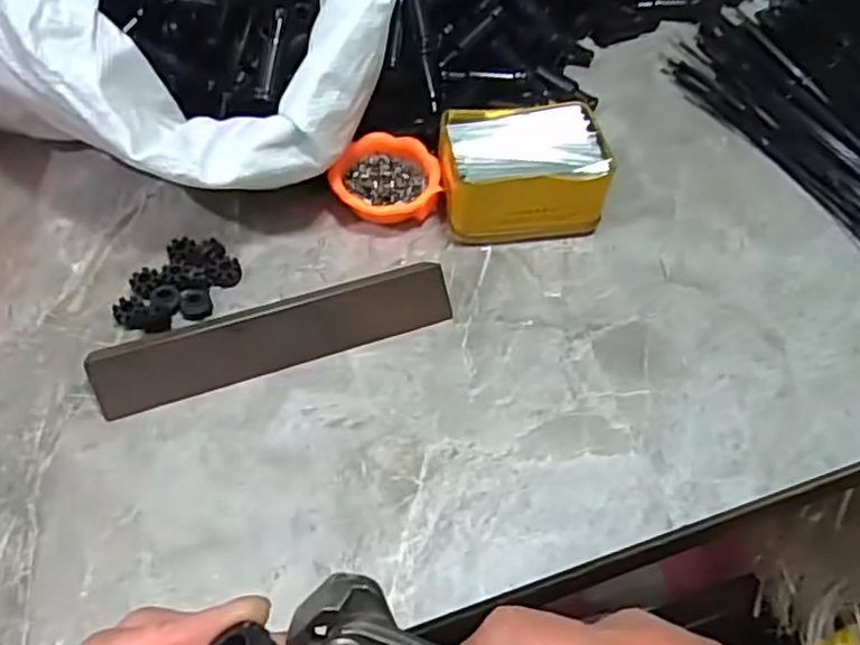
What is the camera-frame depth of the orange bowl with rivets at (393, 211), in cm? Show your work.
Edges: (327, 178), (441, 178)
Real size parallel to the image plane ≈ 8.1 cm
Apparent size = 441 - 327 = 114 px
Focal length ≈ 730 px
Depth = focal length · real size / apparent size = 730 · 8.1 / 114 = 51.9 cm
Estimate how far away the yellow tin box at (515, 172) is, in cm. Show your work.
Edges: (441, 172), (614, 172)
Real size parallel to the image plane ≈ 12.1 cm
Apparent size = 614 - 441 = 173 px
Depth = focal length · real size / apparent size = 730 · 12.1 / 173 = 51.1 cm
